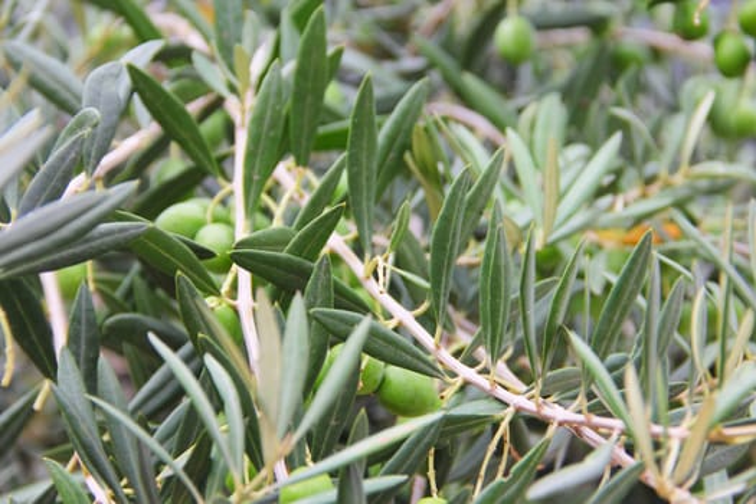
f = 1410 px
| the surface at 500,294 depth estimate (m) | 0.406 |
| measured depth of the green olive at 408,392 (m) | 0.415 |
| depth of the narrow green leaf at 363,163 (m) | 0.438 |
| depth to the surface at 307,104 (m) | 0.474 |
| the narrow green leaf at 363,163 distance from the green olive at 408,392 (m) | 0.074 |
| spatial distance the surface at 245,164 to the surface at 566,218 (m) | 0.113 |
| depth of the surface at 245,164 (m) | 0.454 |
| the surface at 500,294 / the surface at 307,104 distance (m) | 0.109 |
